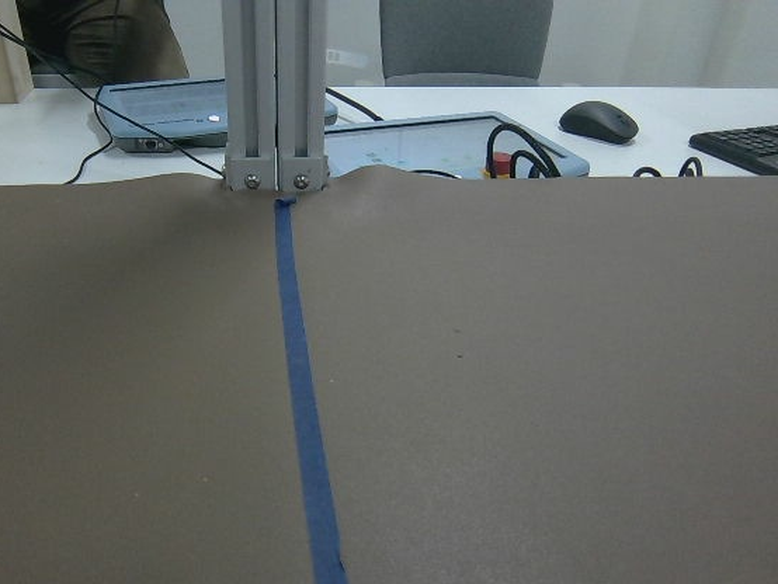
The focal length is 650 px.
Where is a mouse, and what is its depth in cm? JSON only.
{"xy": [597, 122], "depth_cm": 82.6}
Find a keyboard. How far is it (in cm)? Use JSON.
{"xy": [739, 145], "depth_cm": 78.8}
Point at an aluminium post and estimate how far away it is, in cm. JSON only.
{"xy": [284, 90], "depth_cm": 40.3}
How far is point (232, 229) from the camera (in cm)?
39.3
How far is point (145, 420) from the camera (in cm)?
25.6
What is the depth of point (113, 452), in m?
0.241
